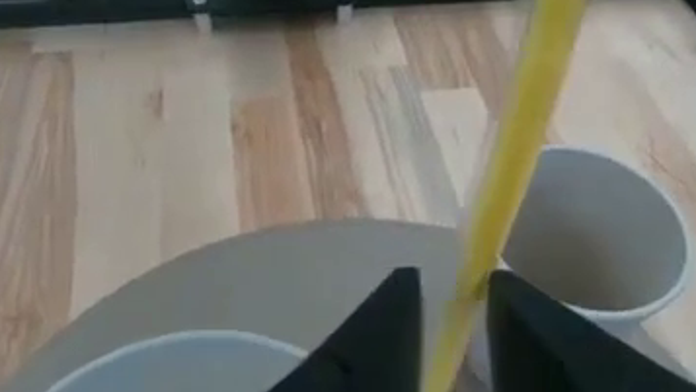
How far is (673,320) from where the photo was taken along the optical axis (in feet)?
1.073

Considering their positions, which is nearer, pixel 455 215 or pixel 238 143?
pixel 455 215

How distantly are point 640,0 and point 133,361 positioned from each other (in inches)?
19.44

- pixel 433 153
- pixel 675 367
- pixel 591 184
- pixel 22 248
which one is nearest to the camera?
pixel 591 184

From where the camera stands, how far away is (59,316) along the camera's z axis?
1.064ft

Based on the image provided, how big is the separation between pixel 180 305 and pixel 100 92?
0.589 feet

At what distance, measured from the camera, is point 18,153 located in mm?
394

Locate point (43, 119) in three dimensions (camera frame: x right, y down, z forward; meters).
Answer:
(-0.190, -0.048, 0.412)

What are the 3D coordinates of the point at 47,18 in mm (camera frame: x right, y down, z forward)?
(-216, -128, 471)

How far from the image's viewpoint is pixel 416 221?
0.366m

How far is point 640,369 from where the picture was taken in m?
0.068

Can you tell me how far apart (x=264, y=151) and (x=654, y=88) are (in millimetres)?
287

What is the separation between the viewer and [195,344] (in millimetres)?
240

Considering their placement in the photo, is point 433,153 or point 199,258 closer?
point 199,258

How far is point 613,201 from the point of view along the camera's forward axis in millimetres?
259

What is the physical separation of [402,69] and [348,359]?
1.317ft

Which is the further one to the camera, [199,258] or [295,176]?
[295,176]

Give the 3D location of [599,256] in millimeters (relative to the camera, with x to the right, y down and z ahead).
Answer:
(111, 27, 272)

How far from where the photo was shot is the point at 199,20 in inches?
18.43

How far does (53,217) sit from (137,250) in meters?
0.055

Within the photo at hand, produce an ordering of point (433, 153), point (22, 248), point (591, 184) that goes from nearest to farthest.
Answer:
1. point (591, 184)
2. point (22, 248)
3. point (433, 153)

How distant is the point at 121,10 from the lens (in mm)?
476

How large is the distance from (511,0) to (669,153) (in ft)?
0.621
